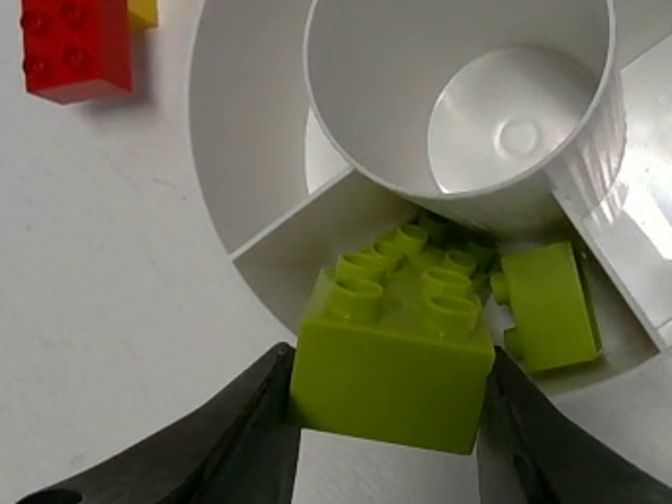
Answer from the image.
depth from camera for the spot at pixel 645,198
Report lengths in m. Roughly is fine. ~0.22 m
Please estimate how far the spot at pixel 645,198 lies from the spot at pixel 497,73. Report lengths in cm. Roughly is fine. ~6 cm
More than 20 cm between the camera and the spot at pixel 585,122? no
